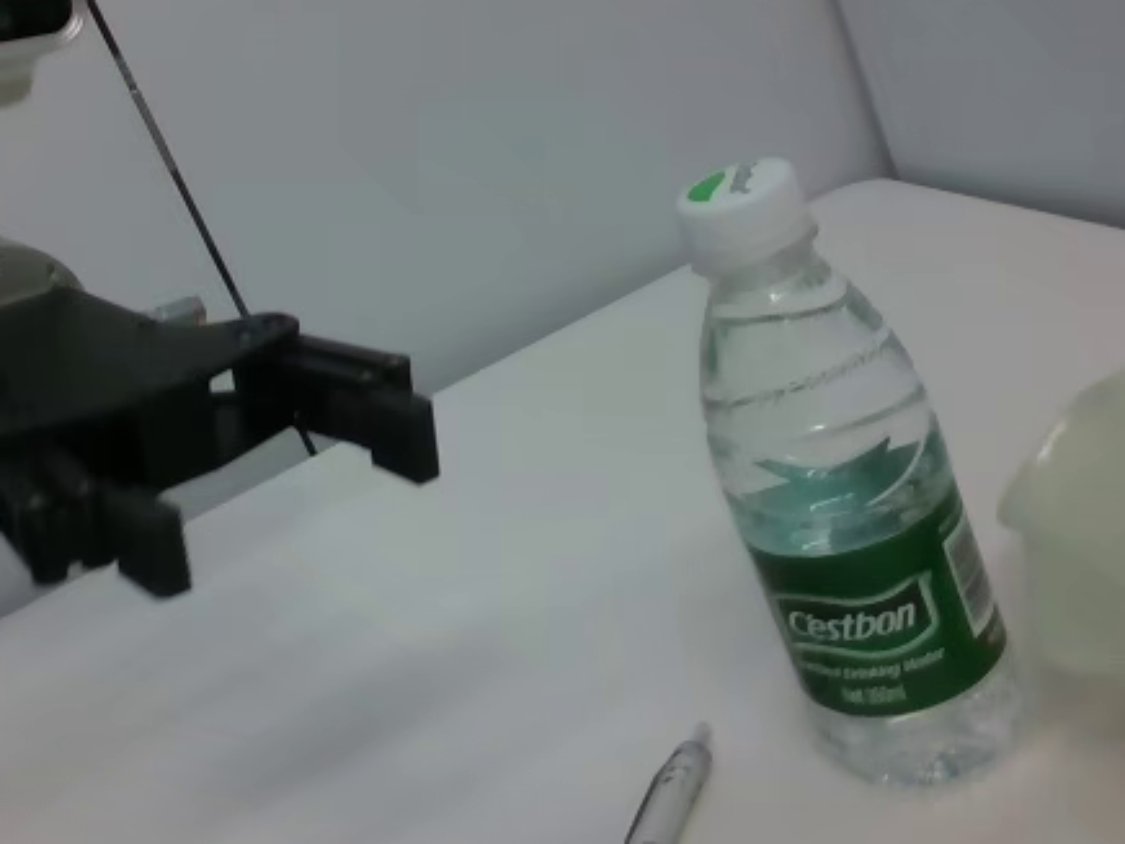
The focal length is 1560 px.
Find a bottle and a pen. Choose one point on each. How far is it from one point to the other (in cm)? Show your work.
Bottle: pixel (826, 450), depth ≈ 40.4 cm
Pen: pixel (651, 840), depth ≈ 45.0 cm
Offset in the image plane ≈ 12.1 cm
Depth offset = 45.0 − 40.4 = 4.6 cm
Straight-line distance = √(offset in the image plane² + depth offset²) = √(12.1² + 4.6²) = 12.9 cm
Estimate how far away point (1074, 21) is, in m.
0.687
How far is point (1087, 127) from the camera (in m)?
0.711
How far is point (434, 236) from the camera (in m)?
0.867
